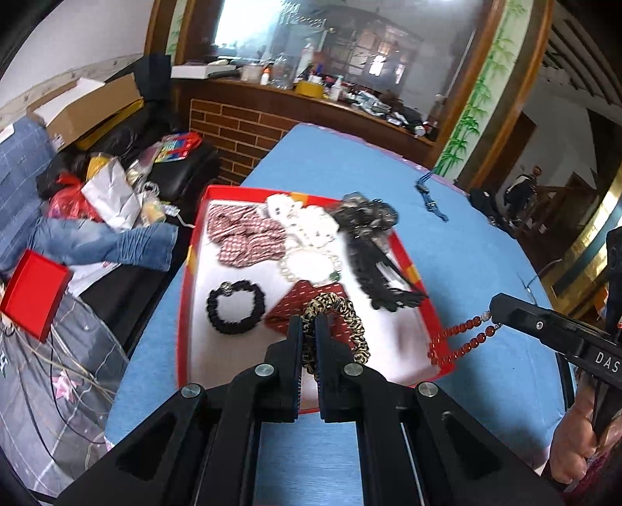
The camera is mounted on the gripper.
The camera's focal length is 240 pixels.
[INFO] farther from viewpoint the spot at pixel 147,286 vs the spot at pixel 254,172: spot at pixel 147,286
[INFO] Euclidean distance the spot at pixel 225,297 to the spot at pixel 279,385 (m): 0.159
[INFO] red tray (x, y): 186,311
